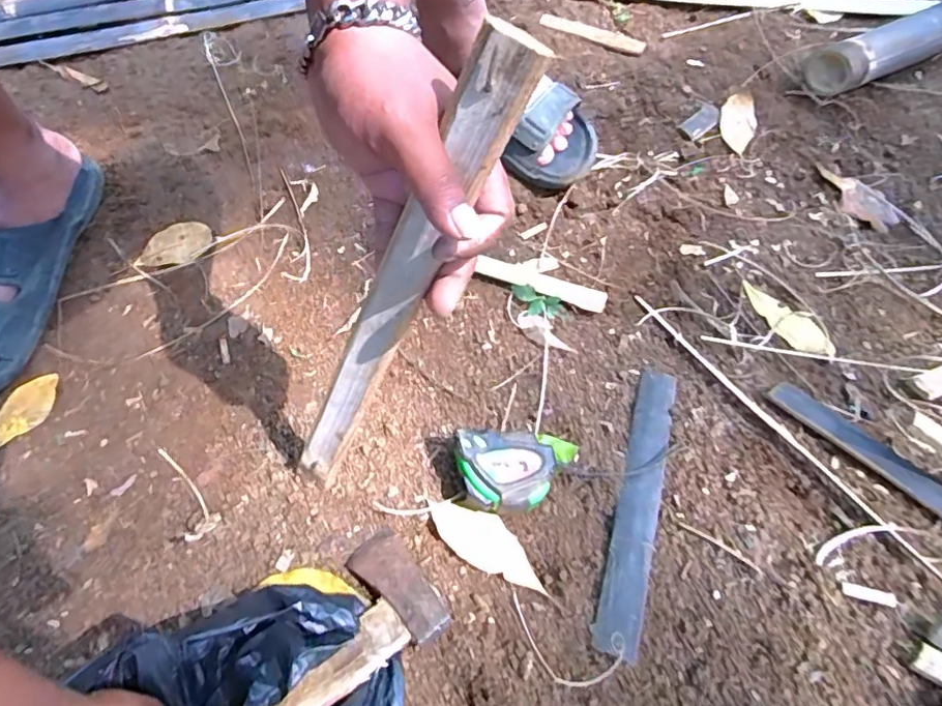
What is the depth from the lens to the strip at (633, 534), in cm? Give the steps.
Edge pixels: (664, 374), (611, 655)
True span parallel to the image plane ≈ 23.8 cm
Span in pixels = sqrt((664 - 611)^2 + (655 - 374)^2) = 286 px
Focal length ≈ 580 px
Distance = focal length * true span / span in pixels = 580 * 23.8 / 286 = 48.3 cm
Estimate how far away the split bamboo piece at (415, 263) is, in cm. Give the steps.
Edge pixels: (521, 29), (302, 469)
True span parallel to the image plane ≈ 30.8 cm
Span in pixels = sqrt((521 - 302)^2 + (469 - 29)^2) = 491 px
Distance = focal length * true span / span in pixels = 580 * 30.8 / 491 = 36.4 cm
